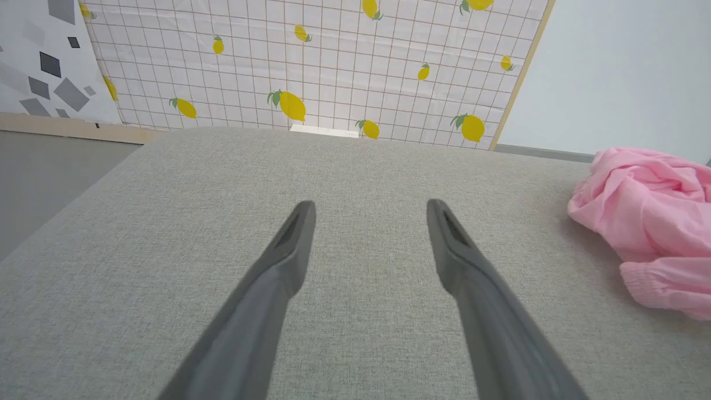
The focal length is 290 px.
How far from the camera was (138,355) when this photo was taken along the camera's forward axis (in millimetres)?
168

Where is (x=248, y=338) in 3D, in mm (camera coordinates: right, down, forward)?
(-24, 31, 64)

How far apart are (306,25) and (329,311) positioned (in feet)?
2.40

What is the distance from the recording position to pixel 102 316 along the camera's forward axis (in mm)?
184

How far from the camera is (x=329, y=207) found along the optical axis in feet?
0.91

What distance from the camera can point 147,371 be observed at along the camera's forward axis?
0.16m

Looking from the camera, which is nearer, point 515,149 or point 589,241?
point 589,241

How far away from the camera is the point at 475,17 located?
0.69 meters

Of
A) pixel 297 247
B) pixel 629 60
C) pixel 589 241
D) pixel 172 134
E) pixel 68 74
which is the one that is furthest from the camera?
pixel 629 60

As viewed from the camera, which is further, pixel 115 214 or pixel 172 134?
pixel 172 134

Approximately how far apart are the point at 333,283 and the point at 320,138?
24.2cm

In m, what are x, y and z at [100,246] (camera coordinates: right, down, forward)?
(-0.206, 0.038, 0.227)

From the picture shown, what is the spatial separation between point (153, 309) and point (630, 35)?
52.42 inches

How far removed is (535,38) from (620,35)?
0.40 meters

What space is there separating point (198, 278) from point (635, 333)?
1.065 ft

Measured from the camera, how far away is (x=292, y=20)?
69.8 cm

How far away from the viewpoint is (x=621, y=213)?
24.4 centimetres

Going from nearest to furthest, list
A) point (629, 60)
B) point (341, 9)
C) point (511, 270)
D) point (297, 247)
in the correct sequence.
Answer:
point (297, 247) → point (511, 270) → point (341, 9) → point (629, 60)

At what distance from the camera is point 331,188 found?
0.30m

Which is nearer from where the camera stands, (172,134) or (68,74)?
(172,134)

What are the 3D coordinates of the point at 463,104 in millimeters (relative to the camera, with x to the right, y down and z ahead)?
(312, -280, 822)

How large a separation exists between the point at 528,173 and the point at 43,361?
475 millimetres

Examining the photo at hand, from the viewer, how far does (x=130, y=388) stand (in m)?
0.15
